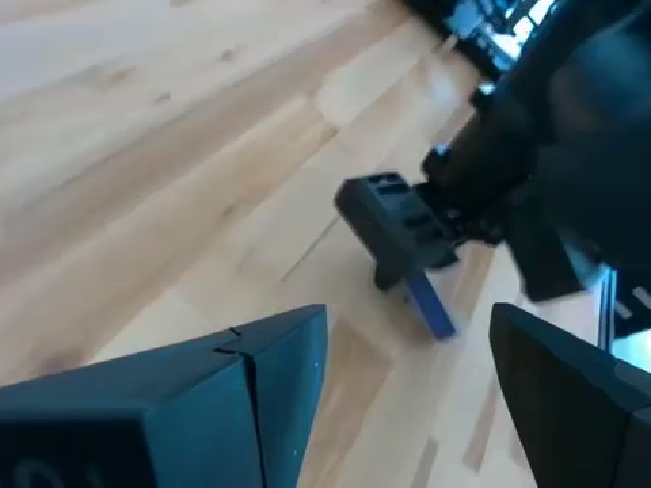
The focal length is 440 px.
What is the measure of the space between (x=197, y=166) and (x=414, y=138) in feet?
0.724

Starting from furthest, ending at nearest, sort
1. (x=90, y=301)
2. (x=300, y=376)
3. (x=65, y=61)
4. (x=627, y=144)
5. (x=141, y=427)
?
(x=65, y=61)
(x=90, y=301)
(x=627, y=144)
(x=300, y=376)
(x=141, y=427)

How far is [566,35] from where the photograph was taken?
0.187 meters

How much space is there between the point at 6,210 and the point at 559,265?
0.282m

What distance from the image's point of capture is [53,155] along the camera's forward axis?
0.824 feet

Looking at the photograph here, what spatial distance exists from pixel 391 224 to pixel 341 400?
0.376 ft

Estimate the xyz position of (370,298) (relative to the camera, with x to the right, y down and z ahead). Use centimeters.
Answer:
(3.2, 3.8, 30.6)

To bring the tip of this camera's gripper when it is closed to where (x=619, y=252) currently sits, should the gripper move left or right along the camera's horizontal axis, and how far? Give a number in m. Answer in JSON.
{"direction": "right", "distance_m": 0.092}

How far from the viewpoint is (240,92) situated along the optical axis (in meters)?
0.342

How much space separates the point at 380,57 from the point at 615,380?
1.508 ft

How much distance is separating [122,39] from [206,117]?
0.247 feet

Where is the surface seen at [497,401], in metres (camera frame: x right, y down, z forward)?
(0.128, 0.118, 0.314)

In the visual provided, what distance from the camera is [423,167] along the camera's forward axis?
26.9 centimetres

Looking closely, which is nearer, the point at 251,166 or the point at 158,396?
the point at 158,396

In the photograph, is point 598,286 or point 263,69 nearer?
point 263,69

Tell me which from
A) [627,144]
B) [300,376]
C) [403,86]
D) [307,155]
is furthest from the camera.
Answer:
[403,86]

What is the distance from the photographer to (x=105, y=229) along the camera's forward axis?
24.5 centimetres

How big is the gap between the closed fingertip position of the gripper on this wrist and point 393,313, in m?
0.205

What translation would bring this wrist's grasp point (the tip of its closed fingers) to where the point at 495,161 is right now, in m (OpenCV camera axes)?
(0.070, -0.064, 0.119)

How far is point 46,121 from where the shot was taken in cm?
25.9

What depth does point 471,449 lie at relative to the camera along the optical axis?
284 mm

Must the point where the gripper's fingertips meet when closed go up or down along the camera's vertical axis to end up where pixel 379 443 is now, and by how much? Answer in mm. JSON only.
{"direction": "down", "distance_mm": 98}

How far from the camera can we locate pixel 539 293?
238mm

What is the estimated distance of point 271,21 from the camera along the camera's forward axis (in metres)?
0.404

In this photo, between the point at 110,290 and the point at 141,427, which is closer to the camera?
the point at 141,427

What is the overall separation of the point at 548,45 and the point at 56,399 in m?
0.224

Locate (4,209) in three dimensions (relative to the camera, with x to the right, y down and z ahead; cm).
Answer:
(-15.4, -1.7, 22.7)
